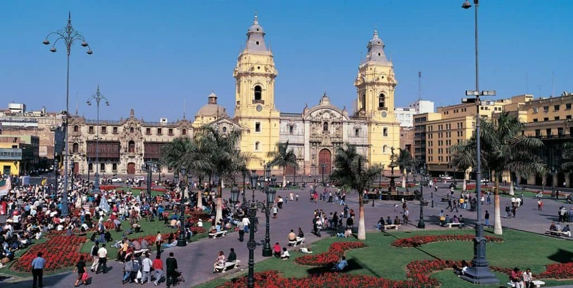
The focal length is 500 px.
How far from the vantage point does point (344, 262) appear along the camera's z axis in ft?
59.3

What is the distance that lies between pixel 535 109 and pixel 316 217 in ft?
183

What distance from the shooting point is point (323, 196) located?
46.6 meters

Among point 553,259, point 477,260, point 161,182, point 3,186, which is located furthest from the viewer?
point 161,182

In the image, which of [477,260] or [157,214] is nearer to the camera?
[477,260]

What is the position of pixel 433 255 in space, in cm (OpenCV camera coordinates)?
(621, 470, 2102)

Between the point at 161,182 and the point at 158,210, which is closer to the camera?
the point at 158,210

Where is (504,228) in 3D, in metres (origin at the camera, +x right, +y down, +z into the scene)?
(12.59, 4.86, 28.80)

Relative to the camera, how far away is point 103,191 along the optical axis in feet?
148

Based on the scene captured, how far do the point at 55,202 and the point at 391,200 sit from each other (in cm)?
2865

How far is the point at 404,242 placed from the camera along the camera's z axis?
2334cm

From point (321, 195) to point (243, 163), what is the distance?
1654cm

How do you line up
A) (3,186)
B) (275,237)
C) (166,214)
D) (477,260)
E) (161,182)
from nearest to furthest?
1. (477,260)
2. (275,237)
3. (166,214)
4. (3,186)
5. (161,182)

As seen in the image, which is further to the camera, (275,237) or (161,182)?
(161,182)

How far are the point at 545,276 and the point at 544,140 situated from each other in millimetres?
53411

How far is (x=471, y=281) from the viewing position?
16547mm

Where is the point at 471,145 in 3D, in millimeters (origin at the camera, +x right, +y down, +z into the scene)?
(10489, 79, 28281)

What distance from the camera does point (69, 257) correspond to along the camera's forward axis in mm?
19938

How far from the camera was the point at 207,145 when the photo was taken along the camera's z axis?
29.8 meters

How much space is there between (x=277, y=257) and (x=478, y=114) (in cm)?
978

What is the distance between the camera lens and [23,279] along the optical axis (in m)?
17.2

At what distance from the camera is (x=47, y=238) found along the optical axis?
80.7 ft

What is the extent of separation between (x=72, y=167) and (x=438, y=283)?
4098cm
